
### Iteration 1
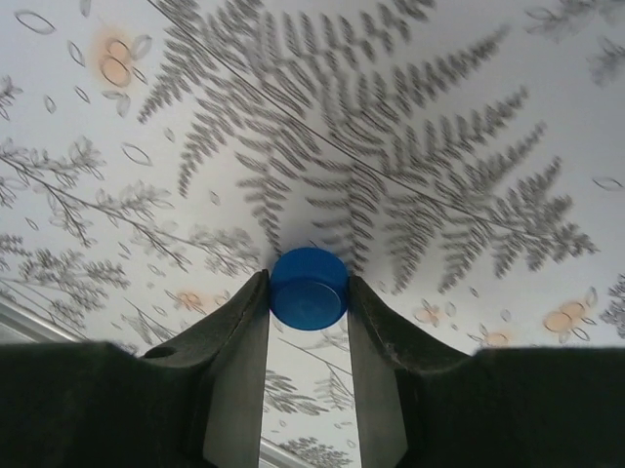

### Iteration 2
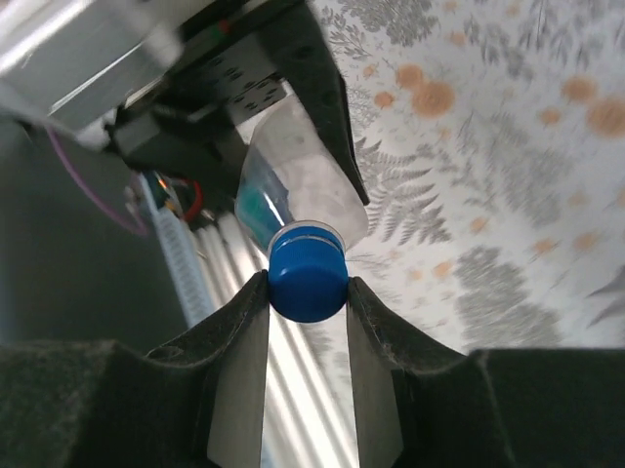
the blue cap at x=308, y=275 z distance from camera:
13.4 centimeters
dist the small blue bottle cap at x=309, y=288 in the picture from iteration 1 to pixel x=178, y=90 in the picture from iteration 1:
7.7 centimeters
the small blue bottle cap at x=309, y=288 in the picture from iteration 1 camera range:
13.6 centimeters
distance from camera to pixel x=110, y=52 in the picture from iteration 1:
11.4 centimeters
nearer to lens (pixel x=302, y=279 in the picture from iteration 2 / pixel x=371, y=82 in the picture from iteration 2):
Pixel x=302, y=279 in the picture from iteration 2
